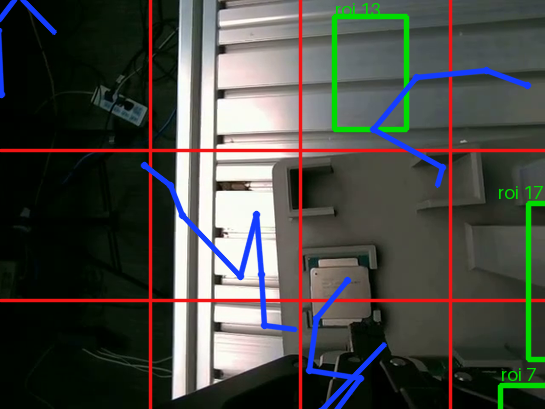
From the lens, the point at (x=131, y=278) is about 117.9 cm away.
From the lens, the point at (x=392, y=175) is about 25.6 cm away.
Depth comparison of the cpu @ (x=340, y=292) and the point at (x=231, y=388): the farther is the cpu @ (x=340, y=292).
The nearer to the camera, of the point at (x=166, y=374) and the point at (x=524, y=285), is the point at (x=524, y=285).
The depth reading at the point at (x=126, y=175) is 121.7 cm.
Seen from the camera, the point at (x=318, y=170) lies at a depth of 24.7 cm.
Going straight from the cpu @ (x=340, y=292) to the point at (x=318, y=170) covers 9.0 cm.
